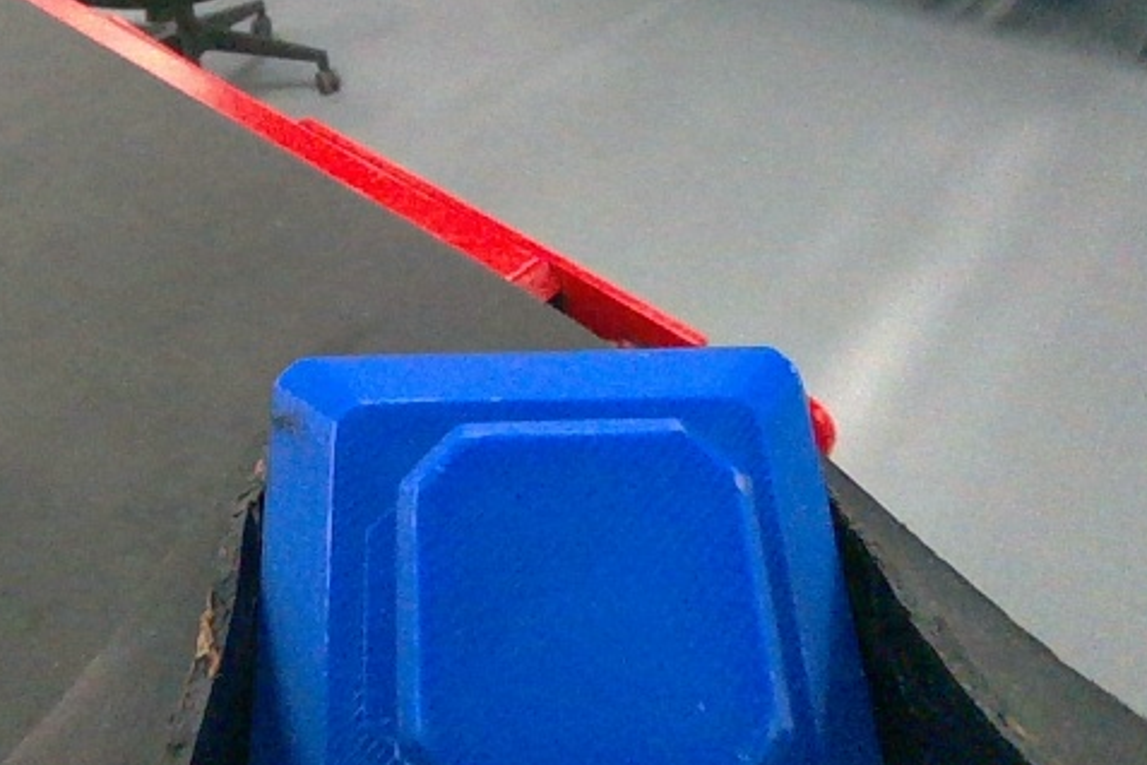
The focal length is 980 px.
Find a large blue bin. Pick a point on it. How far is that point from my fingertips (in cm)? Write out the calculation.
Where the fingertips would meet: at (513, 468), depth ≈ 10.0 cm
Large blue bin: at (554, 571), depth ≈ 7.1 cm
Forward = object depth - fingertip depth = 7.1 - 10.0 = -2.9 cm
Right of the fingertips ≈ 0.1 cm
Down from the fingertips ≈ 0.1 cm
Distance = sqrt(forward^2 + right^2 + down^2) = sqrt((-2.9)^2 + 0.1^2 + 0.1^2) = 2.9 cm
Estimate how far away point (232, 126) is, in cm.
69.3
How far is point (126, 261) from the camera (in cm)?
57.7
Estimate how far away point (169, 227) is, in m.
0.602
